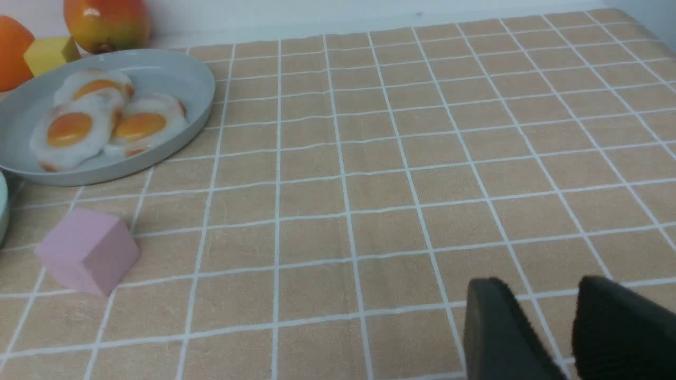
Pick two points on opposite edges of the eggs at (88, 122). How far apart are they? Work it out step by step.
Real size ≈ 8.2 cm
Edges: (34, 154), (124, 102)
Apparent size = √((124 − 34)² + (154 − 102)²) = 104 px
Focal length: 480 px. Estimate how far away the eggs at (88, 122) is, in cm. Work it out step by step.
Distance from the camera = focal length × real size ÷ apparent size = 480 × 8.2 ÷ 104 = 37.8 cm
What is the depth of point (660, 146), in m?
0.356
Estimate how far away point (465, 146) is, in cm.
36.8
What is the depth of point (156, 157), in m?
0.364
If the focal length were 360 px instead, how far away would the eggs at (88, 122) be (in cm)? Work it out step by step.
Distance from the camera = focal length × real size ÷ apparent size = 360 × 8.2 ÷ 104 = 28.4 cm
